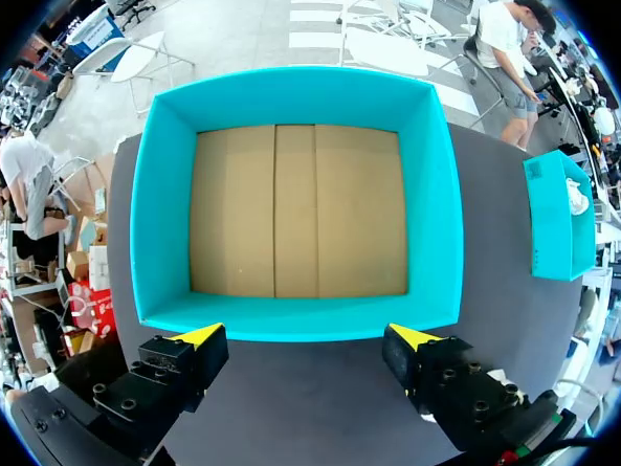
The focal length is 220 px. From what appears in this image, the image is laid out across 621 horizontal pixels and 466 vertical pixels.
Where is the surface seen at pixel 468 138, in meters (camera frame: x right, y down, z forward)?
(0.339, -0.207, 0.355)

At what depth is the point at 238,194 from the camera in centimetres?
33.2

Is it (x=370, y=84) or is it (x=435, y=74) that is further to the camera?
(x=435, y=74)

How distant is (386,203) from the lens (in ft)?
1.111

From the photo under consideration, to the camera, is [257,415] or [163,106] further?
[257,415]

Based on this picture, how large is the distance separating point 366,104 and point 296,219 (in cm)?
20.4

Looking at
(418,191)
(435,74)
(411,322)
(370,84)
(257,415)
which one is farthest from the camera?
(435,74)

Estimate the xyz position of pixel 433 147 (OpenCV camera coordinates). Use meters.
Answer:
(0.158, -0.113, 0.240)

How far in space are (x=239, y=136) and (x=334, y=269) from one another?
26.8cm

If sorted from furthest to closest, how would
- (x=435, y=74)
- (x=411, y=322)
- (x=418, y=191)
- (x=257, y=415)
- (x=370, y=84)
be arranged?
(x=435, y=74), (x=257, y=415), (x=418, y=191), (x=370, y=84), (x=411, y=322)

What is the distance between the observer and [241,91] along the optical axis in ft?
0.795

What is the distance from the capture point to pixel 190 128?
30.7cm

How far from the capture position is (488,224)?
0.348 metres

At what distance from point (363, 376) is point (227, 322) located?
269 millimetres

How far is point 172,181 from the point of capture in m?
0.275

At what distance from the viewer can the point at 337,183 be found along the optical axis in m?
0.337

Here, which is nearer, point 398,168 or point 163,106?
point 163,106

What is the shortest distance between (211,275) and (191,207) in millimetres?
118

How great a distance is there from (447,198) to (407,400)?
0.400 metres

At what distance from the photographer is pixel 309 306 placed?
289 millimetres

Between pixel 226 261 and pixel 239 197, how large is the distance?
102 mm

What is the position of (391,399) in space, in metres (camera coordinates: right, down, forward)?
(0.163, 0.328, 0.327)

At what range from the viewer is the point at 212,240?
0.329 meters
